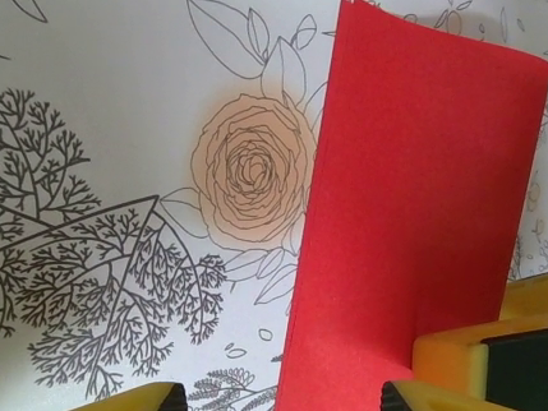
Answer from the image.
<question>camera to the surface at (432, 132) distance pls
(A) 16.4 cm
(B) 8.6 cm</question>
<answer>A</answer>
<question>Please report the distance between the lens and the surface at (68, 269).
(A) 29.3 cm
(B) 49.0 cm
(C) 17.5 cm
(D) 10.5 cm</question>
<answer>D</answer>
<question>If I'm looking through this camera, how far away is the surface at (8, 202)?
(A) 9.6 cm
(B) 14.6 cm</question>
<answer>A</answer>
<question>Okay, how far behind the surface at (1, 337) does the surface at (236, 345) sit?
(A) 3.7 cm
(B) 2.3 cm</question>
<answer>A</answer>
